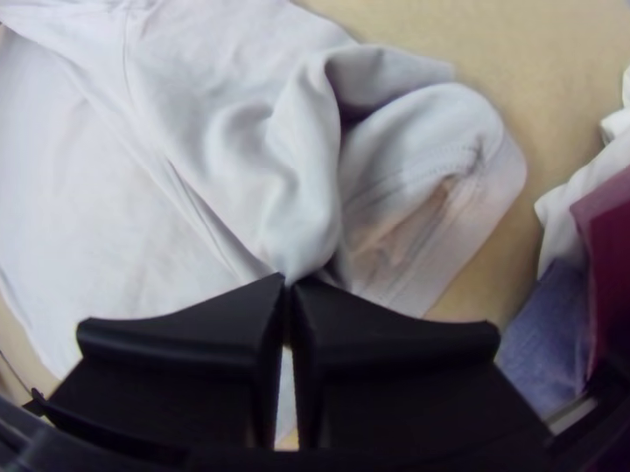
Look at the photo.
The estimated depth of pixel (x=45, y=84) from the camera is 16.8 centimeters.
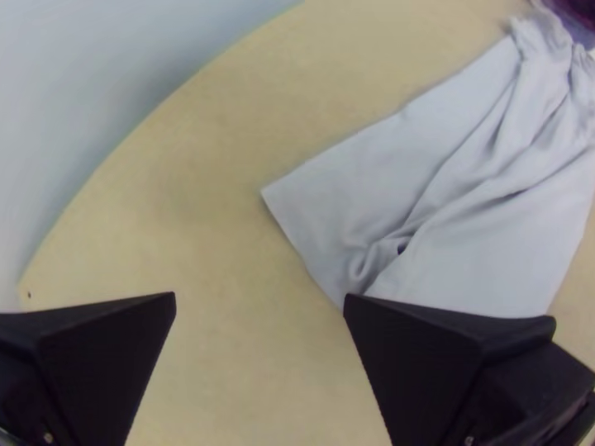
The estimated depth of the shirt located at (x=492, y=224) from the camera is 20.2 centimeters.
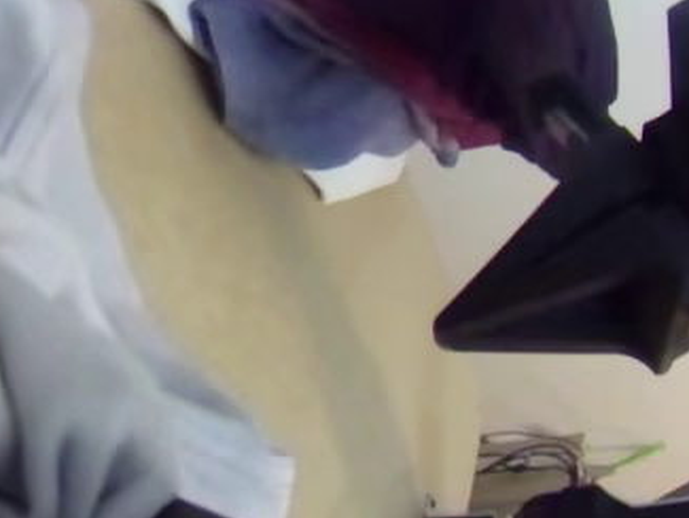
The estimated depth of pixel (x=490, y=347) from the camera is 23.3 centimeters.
